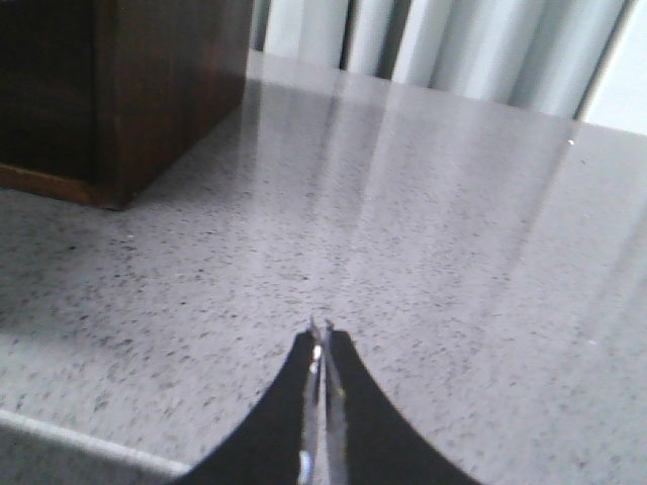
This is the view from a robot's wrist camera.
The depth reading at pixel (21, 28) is 0.235 metres.
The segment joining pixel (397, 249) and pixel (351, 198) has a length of 0.065 metres.
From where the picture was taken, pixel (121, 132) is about 0.259 metres away.
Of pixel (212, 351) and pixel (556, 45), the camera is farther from pixel (556, 45).
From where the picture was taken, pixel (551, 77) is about 0.699 metres away.
